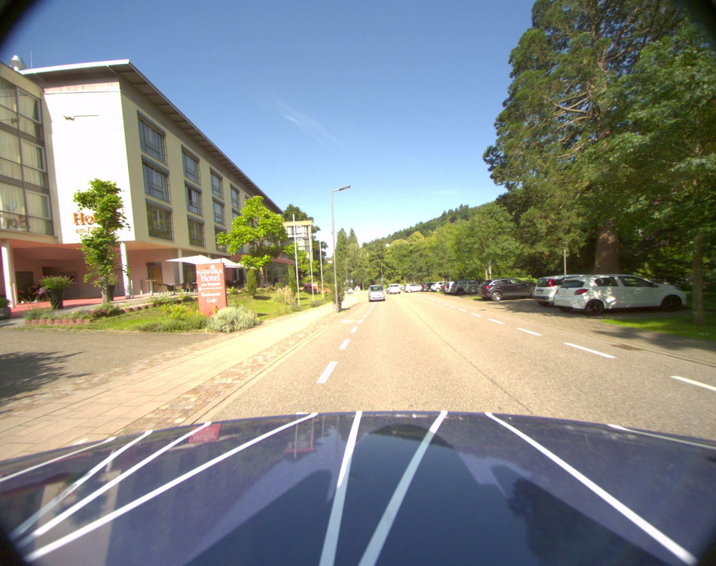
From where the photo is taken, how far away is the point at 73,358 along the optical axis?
614cm

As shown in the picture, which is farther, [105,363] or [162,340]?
[162,340]

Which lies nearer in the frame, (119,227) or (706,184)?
(706,184)

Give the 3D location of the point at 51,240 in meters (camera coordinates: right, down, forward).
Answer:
(-18.85, -2.74, 15.41)

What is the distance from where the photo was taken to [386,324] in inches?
404

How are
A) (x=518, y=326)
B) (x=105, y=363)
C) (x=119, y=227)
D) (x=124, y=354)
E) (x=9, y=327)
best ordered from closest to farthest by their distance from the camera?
(x=105, y=363), (x=124, y=354), (x=518, y=326), (x=9, y=327), (x=119, y=227)

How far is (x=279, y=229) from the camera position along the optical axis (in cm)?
2156

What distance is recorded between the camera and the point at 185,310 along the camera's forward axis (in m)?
11.9

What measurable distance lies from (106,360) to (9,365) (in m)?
1.68

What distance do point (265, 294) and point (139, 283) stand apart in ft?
33.2

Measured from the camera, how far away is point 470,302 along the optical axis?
1869cm

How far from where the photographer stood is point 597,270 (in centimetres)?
2455

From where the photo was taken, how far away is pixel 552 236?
72.2 feet

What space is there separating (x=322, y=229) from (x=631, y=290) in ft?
227

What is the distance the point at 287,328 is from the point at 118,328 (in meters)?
5.85

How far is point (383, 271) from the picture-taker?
68.7 metres

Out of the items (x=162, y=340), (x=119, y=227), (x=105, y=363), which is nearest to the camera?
(x=105, y=363)

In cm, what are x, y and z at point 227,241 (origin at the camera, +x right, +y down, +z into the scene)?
(-1109, -372, 2111)

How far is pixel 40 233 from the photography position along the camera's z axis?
15.6 meters

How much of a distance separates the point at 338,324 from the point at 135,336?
23.2ft

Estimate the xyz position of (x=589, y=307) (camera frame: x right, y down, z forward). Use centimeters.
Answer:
(846, 80, 923)

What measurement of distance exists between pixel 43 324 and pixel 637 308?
842 inches

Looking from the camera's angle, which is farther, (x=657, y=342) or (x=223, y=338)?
(x=223, y=338)
